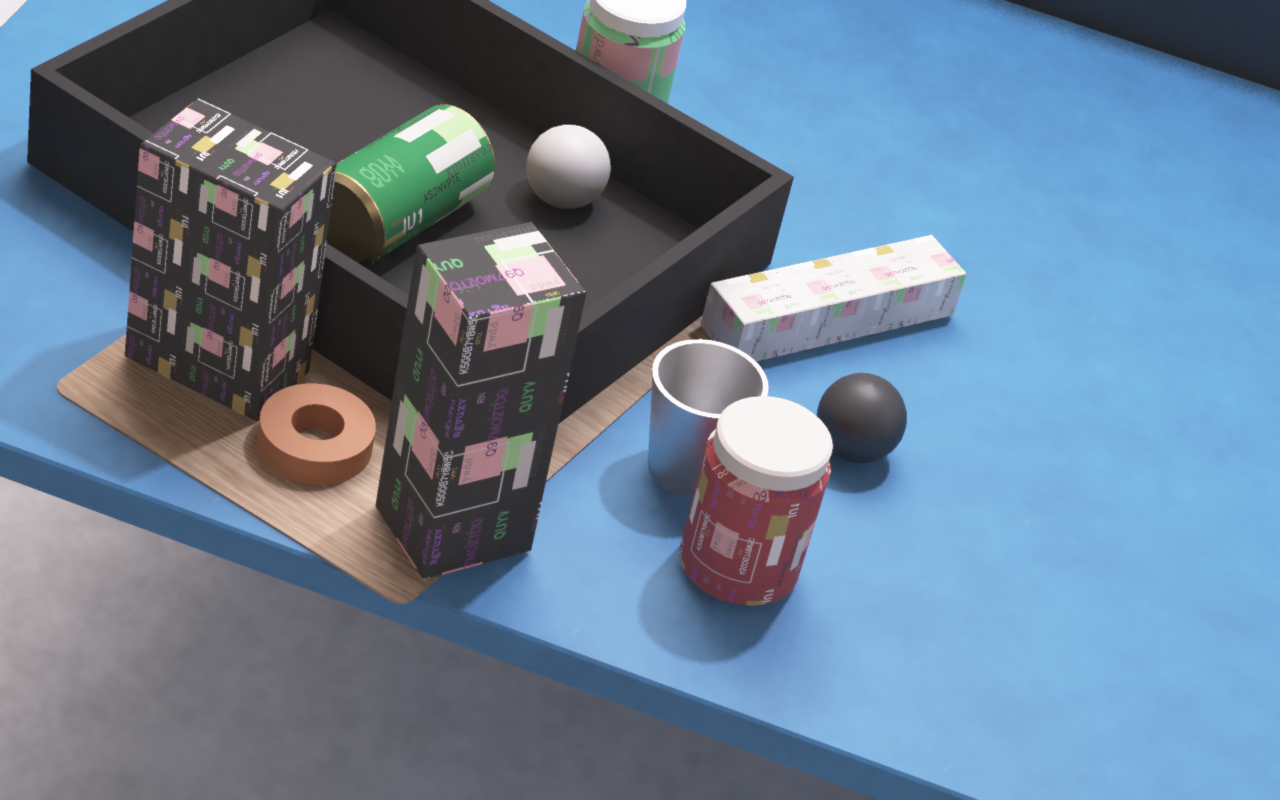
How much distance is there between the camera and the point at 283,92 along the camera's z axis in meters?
1.92

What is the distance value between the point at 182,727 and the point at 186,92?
2.108ft

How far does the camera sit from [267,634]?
2.40 metres

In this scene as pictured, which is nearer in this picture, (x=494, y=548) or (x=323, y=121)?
(x=494, y=548)

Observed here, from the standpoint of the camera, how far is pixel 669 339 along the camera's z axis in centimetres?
179.1

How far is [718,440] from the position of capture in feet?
5.14

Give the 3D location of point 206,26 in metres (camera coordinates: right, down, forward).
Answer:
(-0.296, -0.255, 1.882)

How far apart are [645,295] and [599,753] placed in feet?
2.46

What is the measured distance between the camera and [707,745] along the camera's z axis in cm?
239.9

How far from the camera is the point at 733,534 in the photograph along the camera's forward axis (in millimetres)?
1581

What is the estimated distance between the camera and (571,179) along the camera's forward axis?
6.019ft

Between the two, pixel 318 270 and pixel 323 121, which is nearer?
pixel 318 270

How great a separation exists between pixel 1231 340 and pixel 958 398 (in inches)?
8.98

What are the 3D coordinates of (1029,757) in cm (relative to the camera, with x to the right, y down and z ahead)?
(22.2, 20.4, 157.2)

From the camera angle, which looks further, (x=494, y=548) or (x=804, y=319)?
(x=804, y=319)

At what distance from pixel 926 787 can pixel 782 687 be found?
101mm

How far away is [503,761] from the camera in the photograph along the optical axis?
234.4 centimetres
